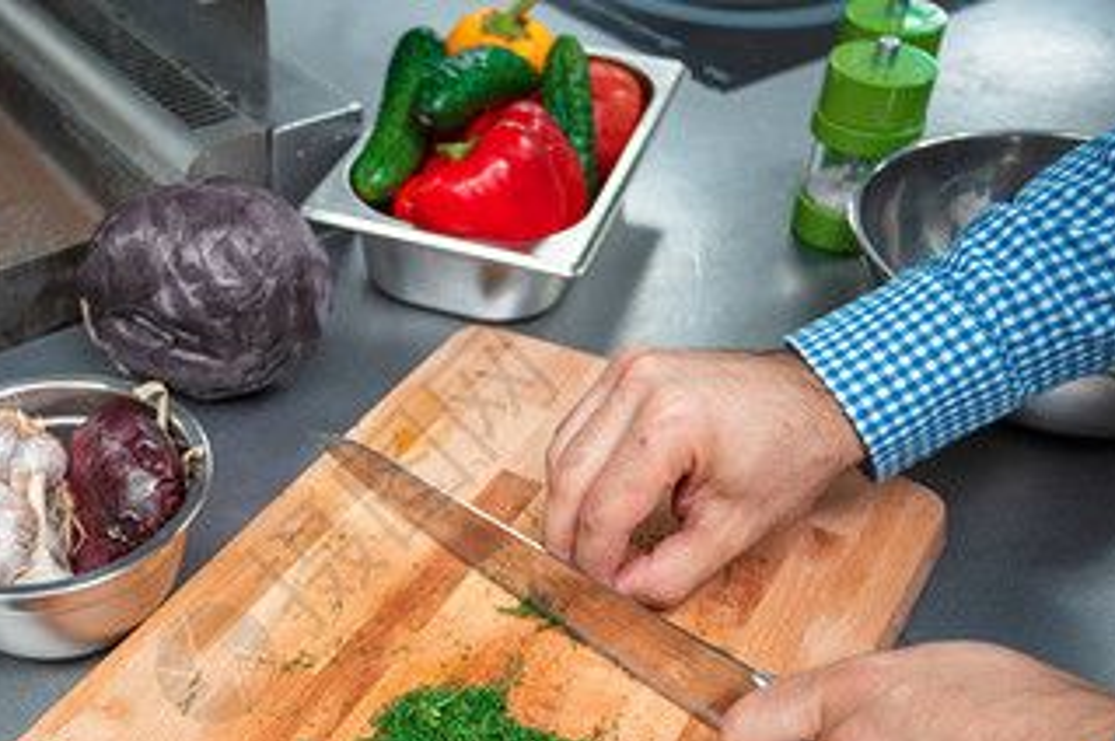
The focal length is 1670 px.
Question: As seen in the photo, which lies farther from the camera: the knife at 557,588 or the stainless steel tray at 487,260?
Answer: From the camera's viewpoint, the farther of the knife at 557,588 and the stainless steel tray at 487,260 is the stainless steel tray.

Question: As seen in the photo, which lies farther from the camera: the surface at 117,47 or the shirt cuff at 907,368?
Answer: From the camera's viewpoint, the farther of the surface at 117,47 and the shirt cuff at 907,368 is the surface at 117,47.

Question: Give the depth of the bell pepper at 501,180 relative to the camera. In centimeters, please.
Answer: The z-distance from the camera to the bell pepper at 501,180 is 82.8 centimeters.

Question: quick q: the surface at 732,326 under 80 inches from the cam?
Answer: Yes

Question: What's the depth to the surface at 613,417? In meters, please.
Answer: From the viewpoint of this photo, the surface at 613,417 is 0.724 meters away.

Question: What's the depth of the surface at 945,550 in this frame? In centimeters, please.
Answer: In this image, the depth of the surface at 945,550 is roughly 78.7 centimeters.

